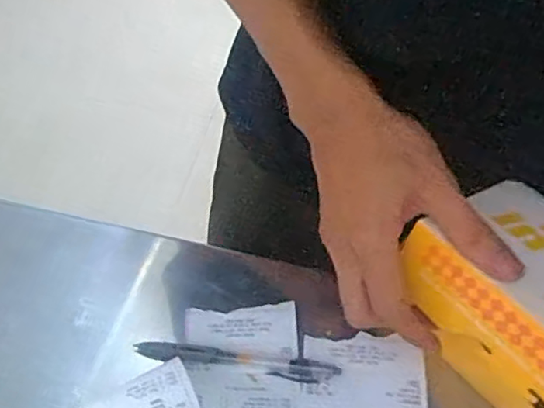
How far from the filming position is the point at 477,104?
16.11 inches

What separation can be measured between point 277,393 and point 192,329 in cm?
7.4

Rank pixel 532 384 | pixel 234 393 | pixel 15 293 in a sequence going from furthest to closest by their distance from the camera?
pixel 15 293, pixel 234 393, pixel 532 384

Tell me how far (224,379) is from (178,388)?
4.2 cm

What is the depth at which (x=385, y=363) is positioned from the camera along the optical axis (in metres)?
0.394

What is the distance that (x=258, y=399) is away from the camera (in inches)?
14.81

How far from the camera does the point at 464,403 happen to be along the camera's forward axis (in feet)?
1.375

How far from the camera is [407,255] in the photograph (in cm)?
35.4

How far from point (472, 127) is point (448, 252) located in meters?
0.112

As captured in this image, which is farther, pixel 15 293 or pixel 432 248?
pixel 15 293

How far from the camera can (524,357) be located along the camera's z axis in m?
0.323

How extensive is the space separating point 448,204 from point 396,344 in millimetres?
118

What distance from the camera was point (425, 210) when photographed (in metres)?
0.336

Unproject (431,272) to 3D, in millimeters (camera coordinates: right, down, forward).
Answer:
(91, 41, 348)

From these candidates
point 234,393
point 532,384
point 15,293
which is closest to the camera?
point 532,384

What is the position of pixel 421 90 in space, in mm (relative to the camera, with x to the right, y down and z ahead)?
(101, -78, 419)

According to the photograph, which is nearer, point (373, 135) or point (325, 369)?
point (373, 135)

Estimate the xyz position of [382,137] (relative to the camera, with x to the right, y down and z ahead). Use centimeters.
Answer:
(6.1, -3.8, 34.3)

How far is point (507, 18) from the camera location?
0.397 metres

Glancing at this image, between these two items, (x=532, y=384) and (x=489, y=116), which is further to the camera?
(x=489, y=116)

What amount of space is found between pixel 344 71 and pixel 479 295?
15.0 centimetres

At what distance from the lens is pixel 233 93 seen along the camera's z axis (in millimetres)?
511

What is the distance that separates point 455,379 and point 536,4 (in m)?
0.254
